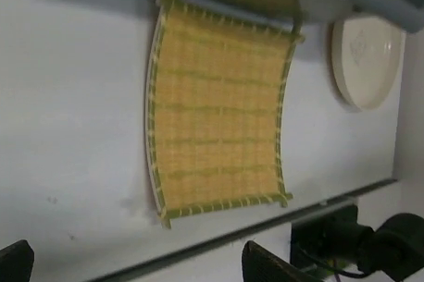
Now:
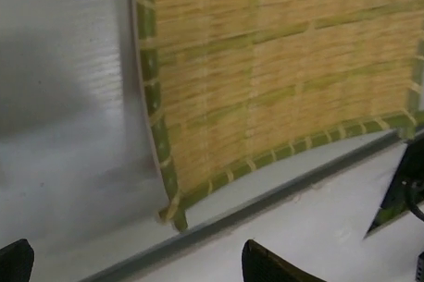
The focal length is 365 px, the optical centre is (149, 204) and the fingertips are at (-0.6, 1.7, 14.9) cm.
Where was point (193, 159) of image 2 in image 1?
[171, 194]
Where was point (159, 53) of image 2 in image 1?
[155, 138]
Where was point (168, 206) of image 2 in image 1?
[161, 212]
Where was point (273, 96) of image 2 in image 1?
[207, 172]
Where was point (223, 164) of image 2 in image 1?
[186, 203]
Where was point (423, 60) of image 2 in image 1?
[280, 167]
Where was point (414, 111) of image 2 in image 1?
[283, 193]
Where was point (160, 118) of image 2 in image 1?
[155, 168]
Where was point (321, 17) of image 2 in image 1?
[224, 138]
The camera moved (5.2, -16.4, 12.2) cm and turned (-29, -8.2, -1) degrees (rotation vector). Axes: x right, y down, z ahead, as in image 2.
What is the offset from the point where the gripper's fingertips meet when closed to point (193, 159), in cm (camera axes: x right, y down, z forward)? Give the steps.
Match in image 1: (171, 194)
Lens distortion: small
With the camera's turn undone = (171, 194) rotated by (29, 8.2, 1) degrees = (236, -14)
Shift in y = -14 - 159 = -173 px
Pixels from centre = -14 - 204 = -218 px
Depth = (focal length * move down - pixels from centre * move ahead) / shift = (365 * (-16.4) - (-218) * 12.2) / (-173) = (-5986 - (-2659.6)) / (-173) = -3326.4 / (-173) = 19.2 cm
Right of the camera = (x - centre x) * depth / focal length = (193 - 149) * 19.2 / 365 = 2.3 cm
Down from the camera = (y - centre y) * depth / focal length = (159 - 204) * 19.2 / 365 = -2.4 cm
Offset = (right, down, depth) - fingertips = (2.3, -2.4, 19.2) - (-0.6, 1.7, 14.9) = (2.9, -4.1, 4.3) cm
Between the fingers? no
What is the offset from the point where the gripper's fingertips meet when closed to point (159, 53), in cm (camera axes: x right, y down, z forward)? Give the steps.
Match in image 1: (155, 138)
Lens distortion: small
With the camera's turn undone = (155, 138) rotated by (29, 8.2, 1) degrees = (221, -97)
Shift in y = -97 - 53 = -150 px
Pixels from centre = -97 - 204 = -301 px
Depth = (focal length * move down - pixels from centre * move ahead) / shift = (365 * (-16.4) - (-301) * 12.2) / (-150) = (-5986 - (-3672.2)) / (-150) = -2313.8 / (-150) = 15.4 cm
Right of the camera = (x - centre x) * depth / focal length = (159 - 149) * 15.4 / 365 = 0.4 cm
Down from the camera = (y - centre y) * depth / focal length = (53 - 204) * 15.4 / 365 = -6.4 cm
Offset = (right, down, depth) - fingertips = (0.4, -6.4, 15.4) - (-0.6, 1.7, 14.9) = (1.0, -8.1, 0.5) cm
Between the fingers? no
